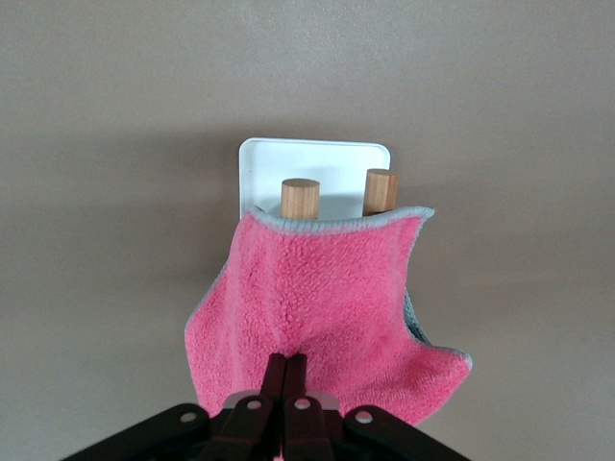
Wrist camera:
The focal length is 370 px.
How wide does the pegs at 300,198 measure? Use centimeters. 1.5cm
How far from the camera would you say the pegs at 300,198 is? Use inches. 5.6in
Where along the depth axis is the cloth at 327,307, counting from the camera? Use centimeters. 16.1cm
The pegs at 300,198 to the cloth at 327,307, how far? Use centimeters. 5.1cm
